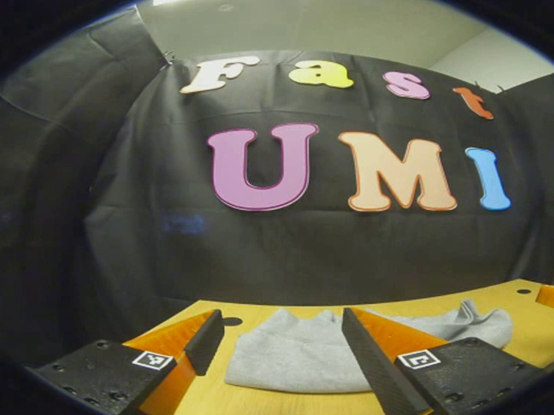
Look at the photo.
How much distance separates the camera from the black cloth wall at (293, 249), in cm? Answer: 67.5 cm or so.
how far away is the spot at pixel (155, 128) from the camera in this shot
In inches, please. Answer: Its depth is about 28.5 in.
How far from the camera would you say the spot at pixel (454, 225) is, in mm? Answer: That's 562 mm.
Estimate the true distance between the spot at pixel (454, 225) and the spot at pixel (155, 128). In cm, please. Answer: Approximately 105.0 cm.
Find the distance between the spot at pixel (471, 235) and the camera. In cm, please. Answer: I'd say 53.4 cm.
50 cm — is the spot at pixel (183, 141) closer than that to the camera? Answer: no
